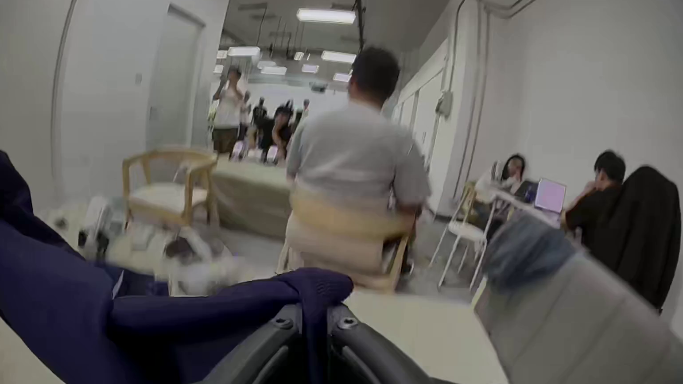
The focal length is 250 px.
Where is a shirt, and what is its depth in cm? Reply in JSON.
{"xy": [352, 154], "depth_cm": 88.8}
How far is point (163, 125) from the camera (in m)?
2.71
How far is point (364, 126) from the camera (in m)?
0.88
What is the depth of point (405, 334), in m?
0.61
